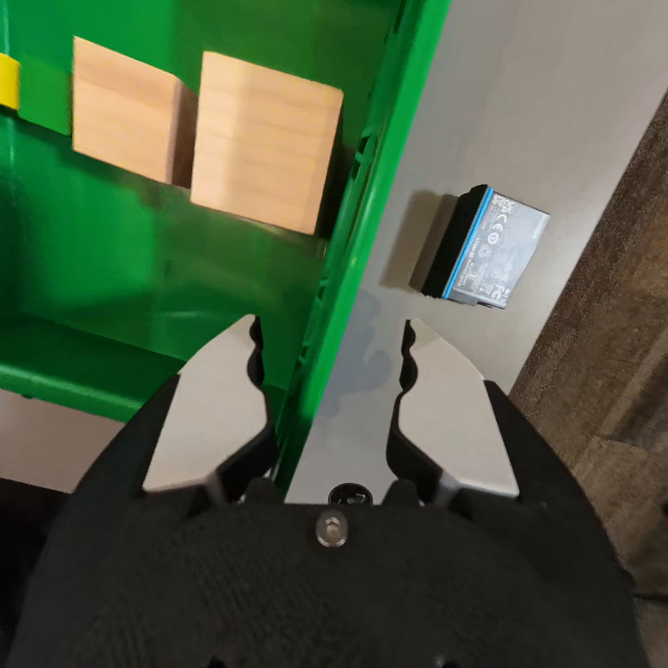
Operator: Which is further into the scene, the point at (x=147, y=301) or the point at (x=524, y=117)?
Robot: the point at (x=147, y=301)
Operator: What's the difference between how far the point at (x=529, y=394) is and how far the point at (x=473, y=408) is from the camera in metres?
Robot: 0.867 metres
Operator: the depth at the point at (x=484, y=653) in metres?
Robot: 0.038 metres
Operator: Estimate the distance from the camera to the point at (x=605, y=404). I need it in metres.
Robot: 0.945 metres
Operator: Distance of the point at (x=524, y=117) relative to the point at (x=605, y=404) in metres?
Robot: 1.195 metres
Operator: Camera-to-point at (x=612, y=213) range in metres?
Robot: 0.778 metres
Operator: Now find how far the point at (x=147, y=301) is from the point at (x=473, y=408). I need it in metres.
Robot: 0.192 metres
